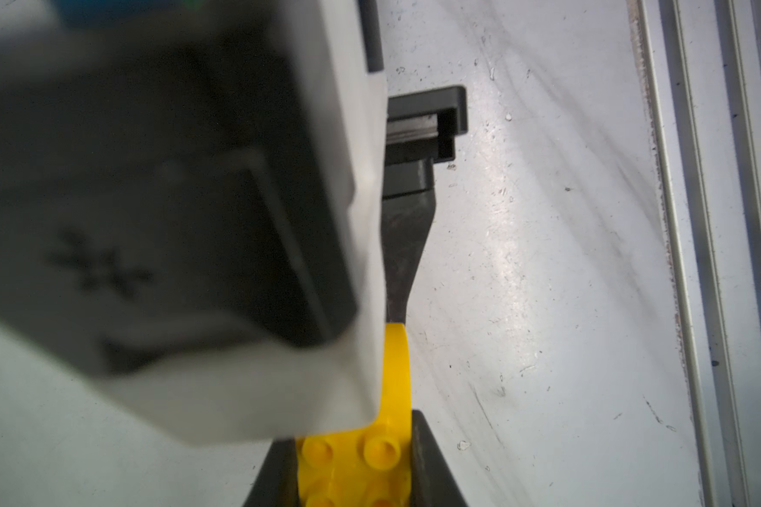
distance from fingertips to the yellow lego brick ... 22 millimetres
